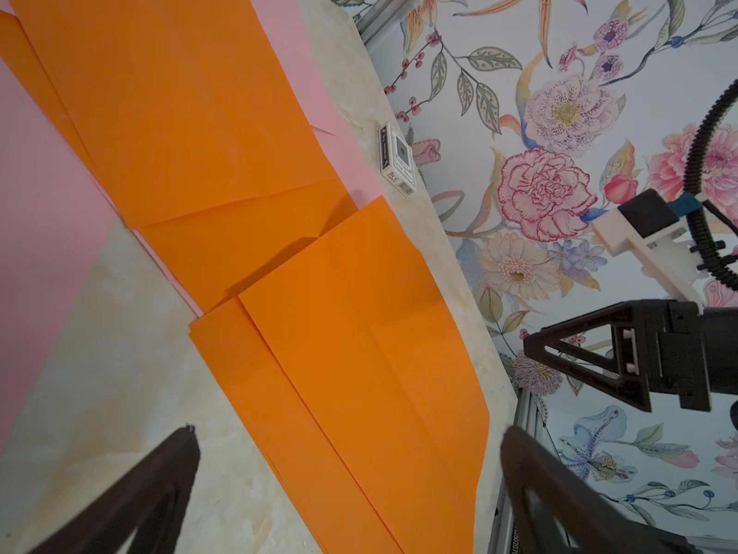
What's the camera depth reading for the small white card box at (397,158)? (Unit: millimetres)
Answer:
444 millimetres
how far is it the spot at pixel (381,52) to the small white card box at (397,158)
(Unit: millimetres)
Answer:
319 millimetres
Find the depth of the spot at pixel (427,300). (Unit: millimetres)
Answer:
376 millimetres
Quick one: depth of the spot at pixel (428,376)? (Unit: millimetres)
Answer:
344 millimetres
Estimate the distance from the camera to the spot at pixel (552,56). (Unit: millimetres)
Answer:
499 millimetres
which one is more distant the spot at pixel (716,27) or the spot at pixel (381,52)
Answer:
the spot at pixel (381,52)
